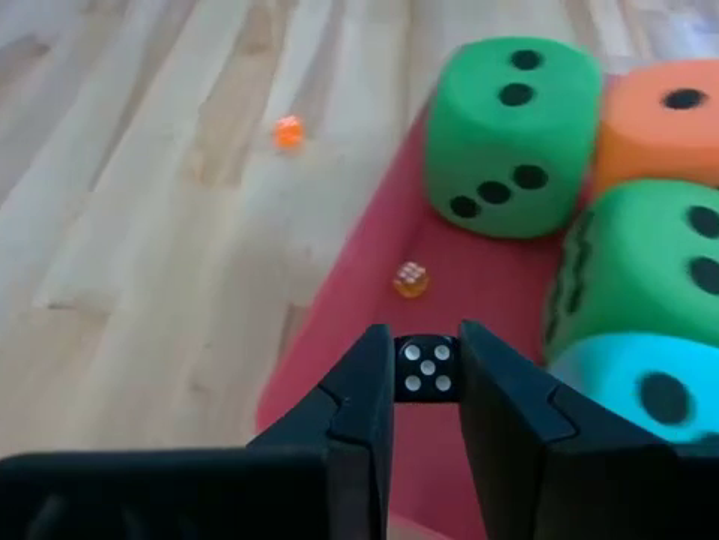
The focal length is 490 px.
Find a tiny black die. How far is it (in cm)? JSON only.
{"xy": [426, 372], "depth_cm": 9.8}
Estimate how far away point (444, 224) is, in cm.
28.7
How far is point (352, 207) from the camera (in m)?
0.295
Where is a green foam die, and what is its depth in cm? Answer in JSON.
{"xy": [511, 135], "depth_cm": 21.7}
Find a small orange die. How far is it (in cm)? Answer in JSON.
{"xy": [412, 278], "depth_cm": 25.0}
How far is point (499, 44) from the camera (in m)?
0.250
